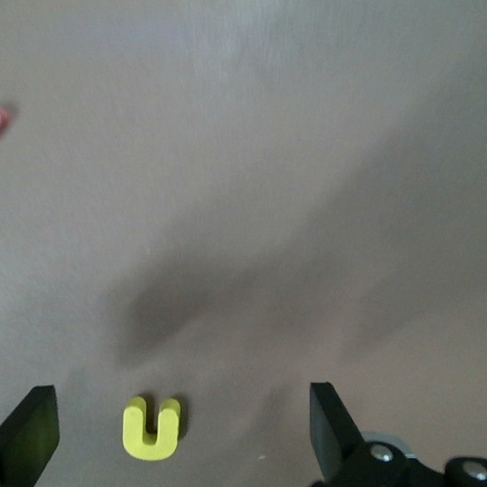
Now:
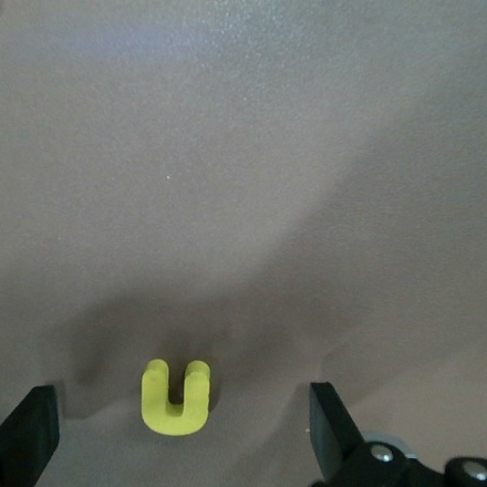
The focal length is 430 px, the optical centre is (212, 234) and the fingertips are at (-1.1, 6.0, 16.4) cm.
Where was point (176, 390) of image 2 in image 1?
[151, 422]
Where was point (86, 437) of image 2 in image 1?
[75, 458]
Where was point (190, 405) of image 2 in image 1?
[163, 435]
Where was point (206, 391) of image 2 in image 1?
[176, 423]
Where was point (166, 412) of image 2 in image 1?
[143, 440]
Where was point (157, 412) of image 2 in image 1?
[135, 441]
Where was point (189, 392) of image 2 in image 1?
[162, 424]
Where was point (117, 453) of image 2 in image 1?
[101, 475]
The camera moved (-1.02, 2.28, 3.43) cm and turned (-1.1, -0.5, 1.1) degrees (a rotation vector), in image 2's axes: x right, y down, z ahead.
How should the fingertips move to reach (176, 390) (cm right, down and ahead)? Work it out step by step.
In image 1: (151, 422)
Lens distortion: small
With the camera's turn undone = (151, 422) rotated by (1.1, 0.5, -1.1) degrees = (159, 413)
Parallax in y = 413 - 390 = 23 px
Pixels from centre = 413 - 234 = 179 px
Depth = (focal length * move down - pixels from centre * move ahead) / parallax = (430 * 2.28 - 179 * 3.43) / 23 = (980.4 - 613.97) / 23 = 366.43 / 23 = 15.9 cm
Right of the camera = (x - centre x) * depth / focal length = (176 - 212) * 15.9 / 430 = -1.3 cm
Down from the camera = (y - centre y) * depth / focal length = (390 - 234) * 15.9 / 430 = 5.8 cm
From the fingertips = (right, down, depth) - fingertips = (-1.3, 5.8, 15.9) - (-1.1, 6.0, 16.4) = (-0.2, -0.2, -0.5) cm
Between the fingers? yes
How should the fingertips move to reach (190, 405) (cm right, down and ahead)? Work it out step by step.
In image 1: (163, 435)
Lens distortion: small
With the camera's turn undone = (163, 435) rotated by (1.1, 0.5, -1.1) degrees = (171, 426)
Parallax in y = 426 - 405 = 21 px
Pixels from centre = 426 - 234 = 192 px
Depth = (focal length * move down - pixels from centre * move ahead) / parallax = (430 * 2.28 - 192 * 3.43) / 21 = (980.4 - 658.56) / 21 = 321.84 / 21 = 15.3 cm
Right of the camera = (x - centre x) * depth / focal length = (190 - 212) * 15.3 / 430 = -0.8 cm
Down from the camera = (y - centre y) * depth / focal length = (405 - 234) * 15.3 / 430 = 6.1 cm
From the fingertips = (right, down, depth) - fingertips = (-0.8, 6.1, 15.3) - (-1.1, 6.0, 16.4) = (0.3, 0.1, -1.1) cm
Between the fingers? yes
